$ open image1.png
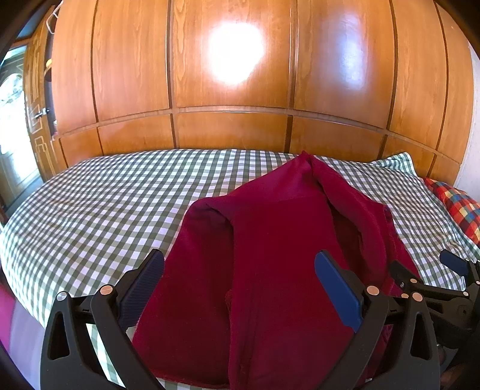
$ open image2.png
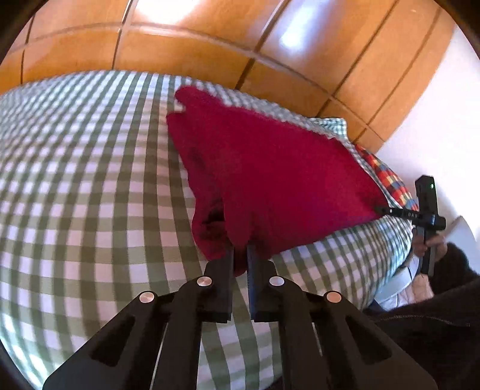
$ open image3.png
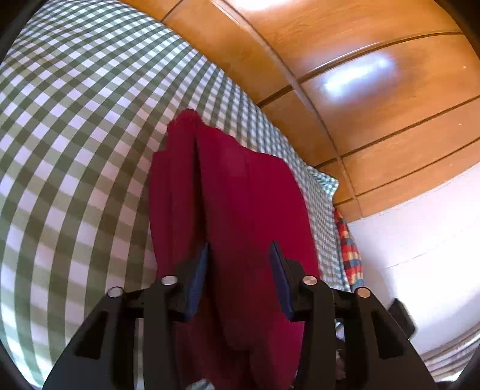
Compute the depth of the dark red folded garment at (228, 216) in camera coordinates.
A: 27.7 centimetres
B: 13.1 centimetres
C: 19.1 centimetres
B: 13.1 centimetres

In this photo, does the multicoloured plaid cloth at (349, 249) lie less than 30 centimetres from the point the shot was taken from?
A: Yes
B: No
B: No

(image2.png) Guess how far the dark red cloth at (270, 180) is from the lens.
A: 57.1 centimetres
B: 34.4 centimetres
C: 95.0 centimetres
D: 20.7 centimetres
D: 20.7 centimetres

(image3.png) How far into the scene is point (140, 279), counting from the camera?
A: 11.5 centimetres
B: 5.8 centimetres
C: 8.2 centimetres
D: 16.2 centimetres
A: 11.5 centimetres

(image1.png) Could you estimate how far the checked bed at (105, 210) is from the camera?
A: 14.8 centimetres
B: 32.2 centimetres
B: 32.2 centimetres

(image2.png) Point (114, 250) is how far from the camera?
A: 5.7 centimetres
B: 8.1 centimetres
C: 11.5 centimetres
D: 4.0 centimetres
C: 11.5 centimetres

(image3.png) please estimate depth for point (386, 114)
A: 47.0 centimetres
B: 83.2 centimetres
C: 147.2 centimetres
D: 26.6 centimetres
A: 47.0 centimetres

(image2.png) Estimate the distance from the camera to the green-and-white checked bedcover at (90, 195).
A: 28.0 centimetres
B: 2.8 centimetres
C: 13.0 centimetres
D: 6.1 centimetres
C: 13.0 centimetres

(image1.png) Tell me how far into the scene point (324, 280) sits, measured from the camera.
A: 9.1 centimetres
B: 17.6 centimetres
A: 9.1 centimetres

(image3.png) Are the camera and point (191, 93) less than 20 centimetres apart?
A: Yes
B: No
B: No

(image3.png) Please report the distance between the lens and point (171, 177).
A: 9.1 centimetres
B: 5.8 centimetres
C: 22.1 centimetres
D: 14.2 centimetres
D: 14.2 centimetres

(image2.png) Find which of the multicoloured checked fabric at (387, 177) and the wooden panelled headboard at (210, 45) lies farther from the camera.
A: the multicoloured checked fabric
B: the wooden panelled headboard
A: the multicoloured checked fabric

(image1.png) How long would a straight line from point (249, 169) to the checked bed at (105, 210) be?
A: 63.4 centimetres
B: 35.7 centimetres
B: 35.7 centimetres

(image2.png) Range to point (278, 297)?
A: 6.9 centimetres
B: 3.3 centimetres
A: 6.9 centimetres

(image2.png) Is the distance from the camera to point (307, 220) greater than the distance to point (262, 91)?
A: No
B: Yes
A: No

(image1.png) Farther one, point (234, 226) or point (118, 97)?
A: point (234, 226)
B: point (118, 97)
B: point (118, 97)

